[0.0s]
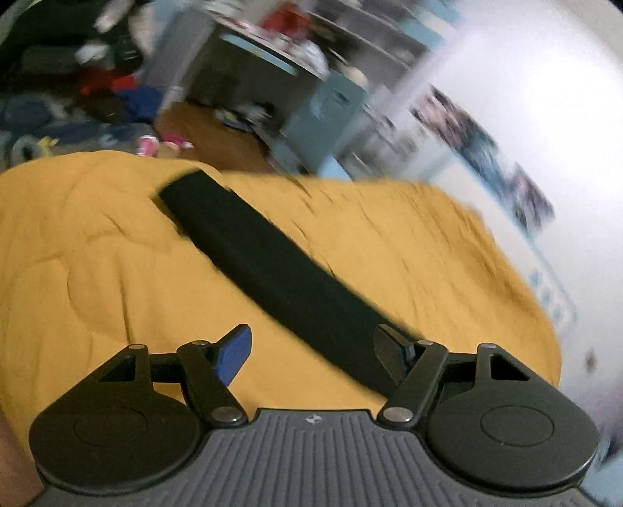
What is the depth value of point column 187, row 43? Approx. 1.35 m
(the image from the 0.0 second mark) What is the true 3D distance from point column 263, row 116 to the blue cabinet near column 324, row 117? Approx. 1.28 m
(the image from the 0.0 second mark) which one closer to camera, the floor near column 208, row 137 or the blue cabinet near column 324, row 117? The blue cabinet
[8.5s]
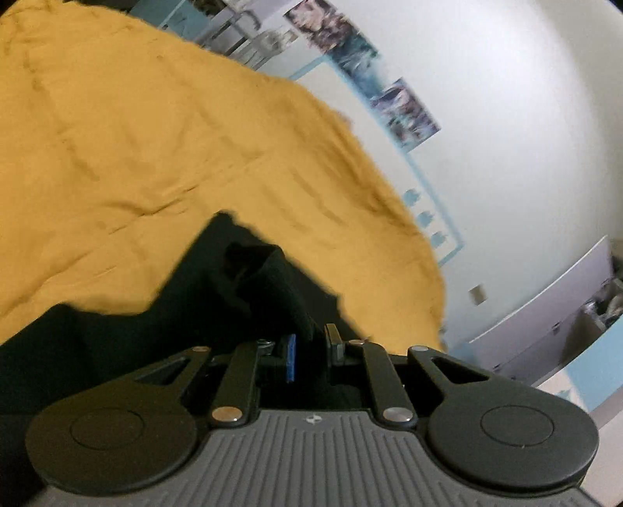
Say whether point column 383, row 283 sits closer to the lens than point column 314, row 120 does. Yes
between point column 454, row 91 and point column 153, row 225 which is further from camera Point column 454, row 91
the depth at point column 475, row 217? Approx. 1.80 m
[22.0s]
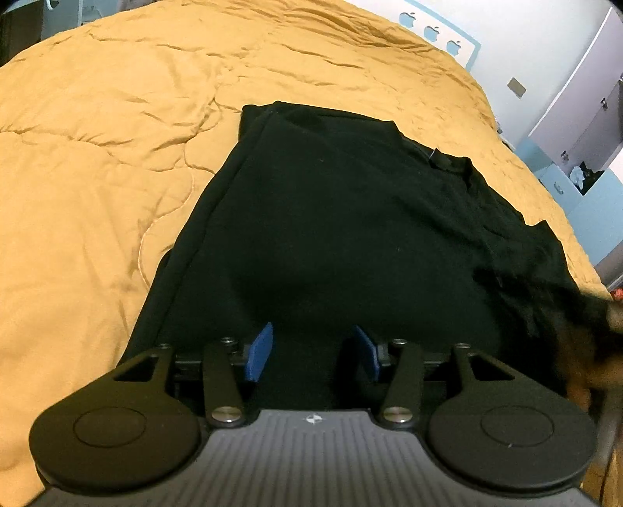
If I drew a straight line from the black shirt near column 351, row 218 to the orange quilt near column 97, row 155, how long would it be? Approx. 0.20 m
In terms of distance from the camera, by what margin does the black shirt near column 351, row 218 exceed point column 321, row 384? Approx. 0.07 m
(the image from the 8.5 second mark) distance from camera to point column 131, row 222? Approx. 0.20 m
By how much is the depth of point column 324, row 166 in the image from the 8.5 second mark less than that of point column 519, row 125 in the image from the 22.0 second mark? 0.39 m
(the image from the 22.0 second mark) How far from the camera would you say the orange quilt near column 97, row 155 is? Approx. 0.18 m
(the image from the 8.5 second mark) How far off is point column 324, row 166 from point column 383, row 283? Approx. 0.62 m
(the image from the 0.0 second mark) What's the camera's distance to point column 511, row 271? Approx. 1.43 m
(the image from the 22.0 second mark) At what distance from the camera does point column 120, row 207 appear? Approx. 0.16 m
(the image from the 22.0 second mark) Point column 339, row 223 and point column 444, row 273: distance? Approx. 0.09 m
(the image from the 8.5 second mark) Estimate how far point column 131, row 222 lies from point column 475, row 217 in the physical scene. Approx. 2.08 m
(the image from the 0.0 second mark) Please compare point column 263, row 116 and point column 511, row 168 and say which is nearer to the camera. Point column 511, row 168
